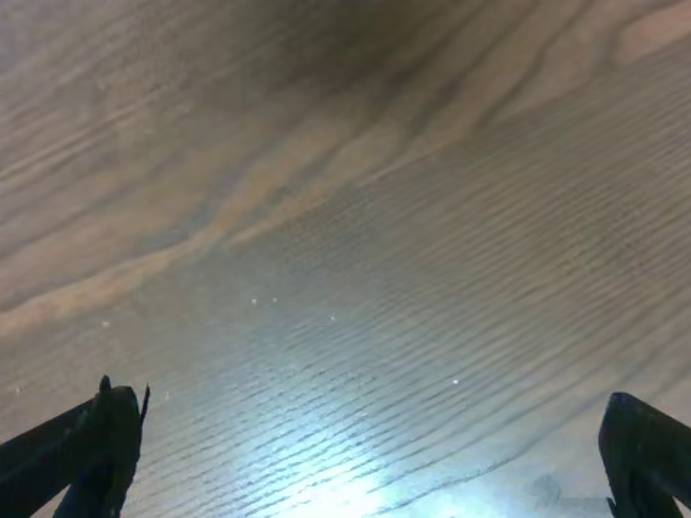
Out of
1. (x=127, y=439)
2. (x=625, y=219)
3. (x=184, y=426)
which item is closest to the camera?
(x=127, y=439)

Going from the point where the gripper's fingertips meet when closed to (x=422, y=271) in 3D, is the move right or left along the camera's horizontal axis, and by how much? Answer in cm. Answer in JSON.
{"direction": "right", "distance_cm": 3.6}

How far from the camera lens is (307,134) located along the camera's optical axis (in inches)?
9.53

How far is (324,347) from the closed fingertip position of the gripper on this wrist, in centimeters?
15.5

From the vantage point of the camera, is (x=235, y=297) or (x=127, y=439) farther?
(x=235, y=297)

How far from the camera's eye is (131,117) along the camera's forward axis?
0.25m

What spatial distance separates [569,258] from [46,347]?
0.28 m

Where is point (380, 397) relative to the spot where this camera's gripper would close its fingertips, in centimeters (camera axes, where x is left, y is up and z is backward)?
(-1.5, -3.9, -15.3)

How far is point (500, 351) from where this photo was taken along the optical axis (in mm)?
243

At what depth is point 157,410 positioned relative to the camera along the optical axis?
0.841ft

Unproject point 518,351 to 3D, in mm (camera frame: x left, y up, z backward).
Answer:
(-92, -49, -242)

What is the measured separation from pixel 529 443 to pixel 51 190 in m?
0.29

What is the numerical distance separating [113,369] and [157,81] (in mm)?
154

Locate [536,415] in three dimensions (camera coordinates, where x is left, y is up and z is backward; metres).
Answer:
(-0.102, -0.083, -0.244)

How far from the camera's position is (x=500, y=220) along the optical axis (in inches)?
9.39

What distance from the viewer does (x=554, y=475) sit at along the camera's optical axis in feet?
0.80

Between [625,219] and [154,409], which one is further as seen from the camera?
[154,409]

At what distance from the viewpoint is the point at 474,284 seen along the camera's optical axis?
0.24m

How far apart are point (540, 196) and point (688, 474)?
187 millimetres

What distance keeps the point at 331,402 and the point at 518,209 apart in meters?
0.14

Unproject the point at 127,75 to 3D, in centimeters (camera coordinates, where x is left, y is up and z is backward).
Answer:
(11.3, 9.5, -24.6)

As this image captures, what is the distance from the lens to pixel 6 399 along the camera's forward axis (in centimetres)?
26.1

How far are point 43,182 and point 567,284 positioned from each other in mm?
281

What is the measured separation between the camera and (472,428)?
0.808ft

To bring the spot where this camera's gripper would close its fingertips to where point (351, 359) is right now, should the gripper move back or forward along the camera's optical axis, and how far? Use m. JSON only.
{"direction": "forward", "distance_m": 0.153}

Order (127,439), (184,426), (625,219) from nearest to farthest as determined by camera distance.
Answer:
(127,439) < (625,219) < (184,426)
